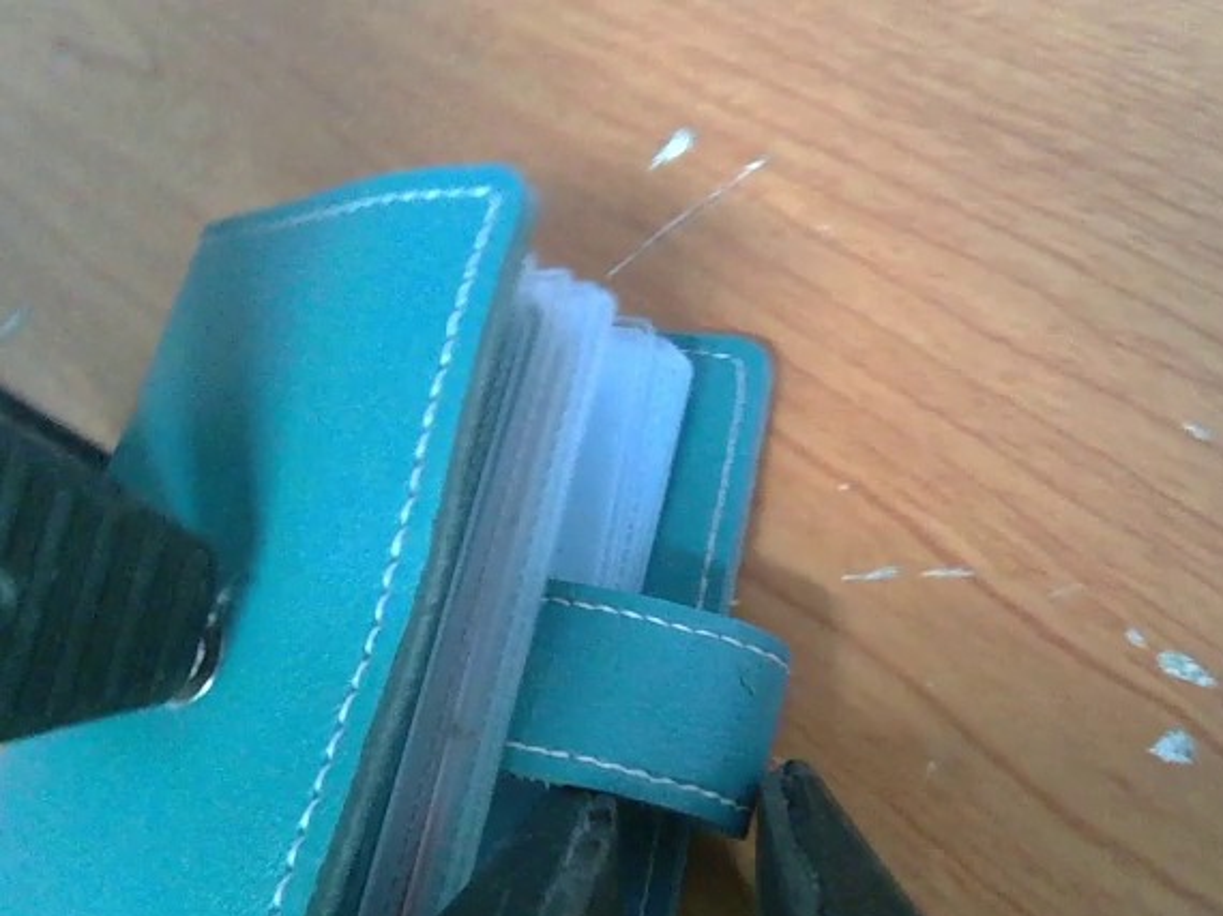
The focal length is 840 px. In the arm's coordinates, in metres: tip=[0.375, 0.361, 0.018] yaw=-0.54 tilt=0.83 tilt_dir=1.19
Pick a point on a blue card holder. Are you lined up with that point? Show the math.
Blue card holder: pixel (187, 846)
Where the gripper would land if it went straight down: (698, 796)
Gap right in the picture ≈ -0.040 m
Gap up in the picture ≈ -0.005 m
Picture right, in the arm's axes = (cos(yaw), sin(yaw)) = (cos(-0.54), sin(-0.54)) = (0.858, -0.514)
Picture up, in the arm's axes = (-sin(yaw), cos(yaw)) = (0.514, 0.858)
Move = gap right * picture right + gap up * picture up = -0.040 * (0.858, -0.514) + (-0.005) * (0.514, 0.858) = (-0.037, 0.016) m
Goal = tip + move = (0.375, 0.361) + (-0.037, 0.016) = (0.338, 0.377) m
Length of the move = sqrt((-0.037)^2 + 0.016^2) = 0.040 m
Lined up (within 0.02 m)? 0.040 >= 0.02, so no
